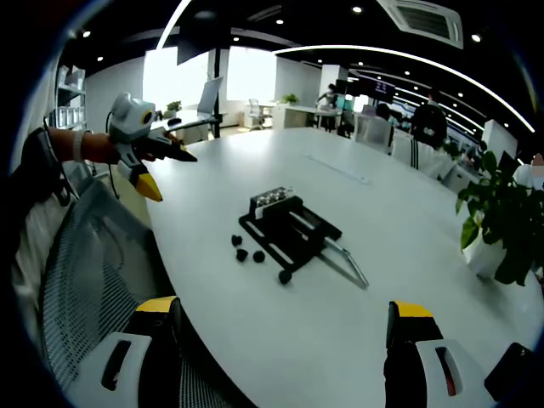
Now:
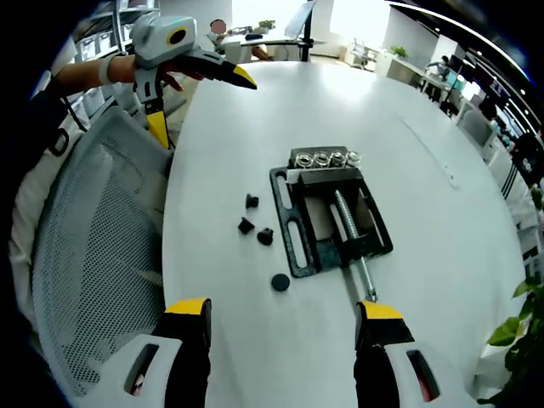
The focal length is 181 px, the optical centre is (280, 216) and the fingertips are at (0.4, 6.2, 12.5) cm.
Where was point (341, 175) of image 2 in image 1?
[288, 202]
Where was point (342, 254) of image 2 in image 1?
[312, 248]
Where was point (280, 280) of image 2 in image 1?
[283, 274]
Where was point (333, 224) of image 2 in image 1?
[297, 232]
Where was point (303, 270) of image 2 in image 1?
[293, 266]
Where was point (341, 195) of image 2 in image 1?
[294, 213]
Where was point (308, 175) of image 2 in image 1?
[268, 209]
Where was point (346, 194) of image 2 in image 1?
[296, 211]
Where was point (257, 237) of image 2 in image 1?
[253, 258]
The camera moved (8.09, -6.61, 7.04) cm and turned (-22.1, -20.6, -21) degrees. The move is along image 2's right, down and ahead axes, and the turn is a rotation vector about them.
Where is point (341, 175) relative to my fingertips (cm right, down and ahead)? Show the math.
Same point in image 1: (288, 202)
Lens distortion: too large to triangulate
Depth by eye ~ 20.2 cm
Right of the camera ~ 7.2 cm
Down from the camera ~ -4.8 cm
From the fingertips = (right, down, depth) - fingertips = (7.2, -4.8, 20.2) - (0.4, 6.2, 12.5) = (6.8, -11.0, 7.7) cm
Between the fingers? no
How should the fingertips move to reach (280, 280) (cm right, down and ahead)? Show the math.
Same point in image 1: (283, 274)
Lens distortion: small
Without the rotation = (283, 274) rotated by (22.1, 20.6, 21) degrees = (340, 214)
Disparity in y = 214 - 280 = -66 px
Pixels from centre = 214 - 216 = -2 px
Depth = (focal length * move down - pixels from centre * move ahead) / disparity = (181 * (-6.61) - (-2) * 7.04) / (-66) = (-1196.41 - (-14.08)) / (-66) = -1182.33 / (-66) = 17.9 cm
Right of the camera ~ 0.0 cm
Down from the camera ~ 6.7 cm
From the fingertips = (right, down, depth) - fingertips = (0.0, 6.7, 17.9) - (0.4, 6.2, 12.5) = (-0.4, 0.5, 5.4) cm
Between the fingers? no
